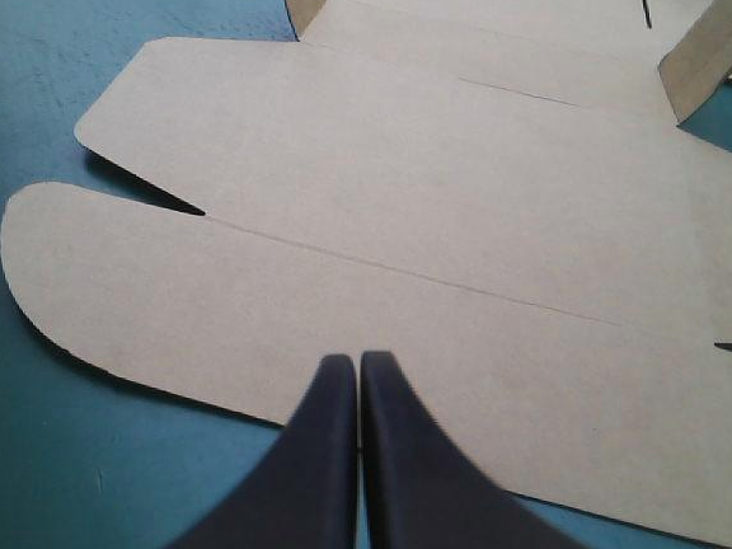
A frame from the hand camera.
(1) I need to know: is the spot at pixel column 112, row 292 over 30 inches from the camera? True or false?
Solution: false
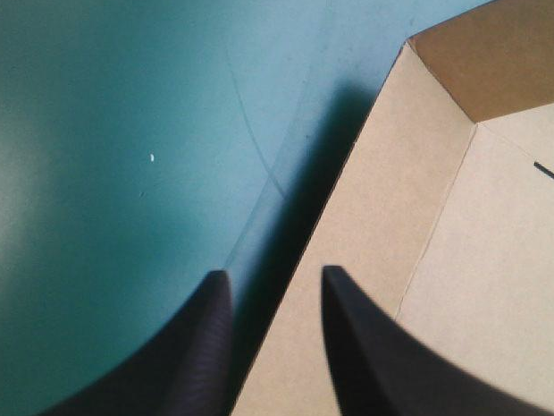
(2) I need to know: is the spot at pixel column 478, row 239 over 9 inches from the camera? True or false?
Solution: true
